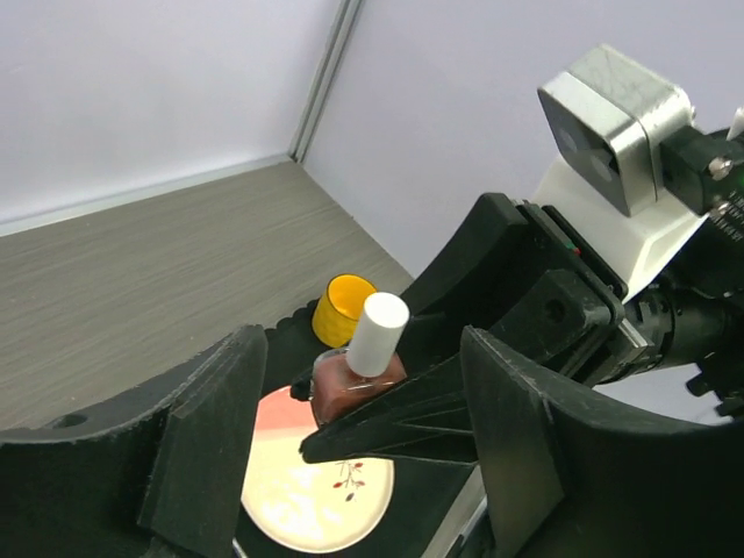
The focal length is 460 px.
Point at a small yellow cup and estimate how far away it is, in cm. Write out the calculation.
Pixel: (337, 314)
Endpoints: (323, 342), (358, 276)
Size in the image = √((358 − 323)² + (342 − 276)²) = 75 px
True size ≈ 11.3 cm
Distance from the camera = focal length × true size / size in the image = 460 × 11.3 / 75 = 69.3 cm
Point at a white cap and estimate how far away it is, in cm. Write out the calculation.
Pixel: (386, 314)
Endpoints: (357, 328), (397, 342)
Size in the image = √((397 − 357)² + (342 − 328)²) = 42 px
True size ≈ 1.5 cm
Distance from the camera = focal length × true size / size in the image = 460 × 1.5 / 42 = 16.4 cm
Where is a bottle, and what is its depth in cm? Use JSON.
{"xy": [350, 374], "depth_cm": 17.3}
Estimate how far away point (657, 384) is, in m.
0.724
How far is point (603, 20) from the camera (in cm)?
59.8
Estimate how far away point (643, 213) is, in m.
0.150
